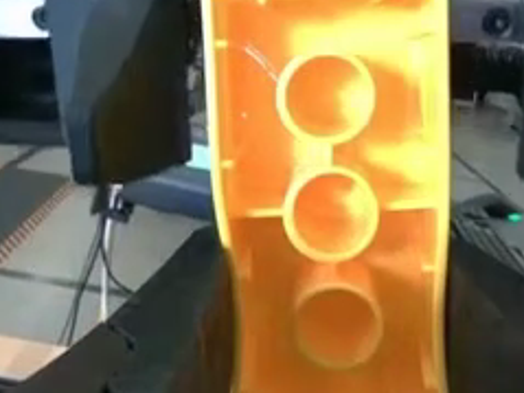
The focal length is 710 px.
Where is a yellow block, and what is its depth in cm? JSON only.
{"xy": [329, 209], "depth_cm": 9.5}
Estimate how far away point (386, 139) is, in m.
0.09
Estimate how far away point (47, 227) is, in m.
3.42
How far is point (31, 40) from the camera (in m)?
0.17
